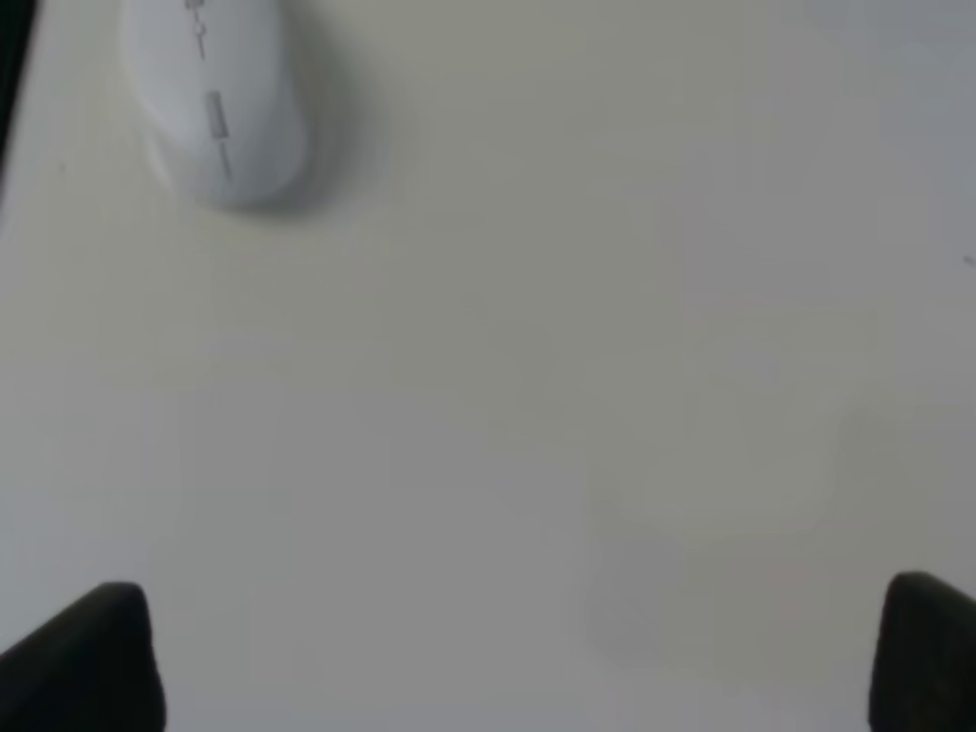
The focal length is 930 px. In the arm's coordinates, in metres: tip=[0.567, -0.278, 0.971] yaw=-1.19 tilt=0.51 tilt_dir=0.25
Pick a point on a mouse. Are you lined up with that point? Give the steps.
Mouse: at (212, 107)
Spot straight below the gripper: (428, 510)
Gap right in the image ≈ -0.083 m
Gap up in the image ≈ 0.151 m
Image right, in the arm's axes = (cos(yaw), sin(yaw)) = (cos(-1.19), sin(-1.19)) = (0.372, -0.928)
Image up, in the arm's axes = (-sin(yaw), cos(yaw)) = (0.928, 0.372)
Move = gap right · image right + gap up · image up = -0.083 · (0.372, -0.928) + 0.151 · (0.928, 0.372) = (0.109, 0.133) m
New position = tip + move = (0.567, -0.278) + (0.109, 0.133) = (0.676, -0.145) m
Distance to move = √(0.109² + 0.133²) = 0.172 m
Lined up (within 0.02 m)? 0.172 ≥ 0.02, so no
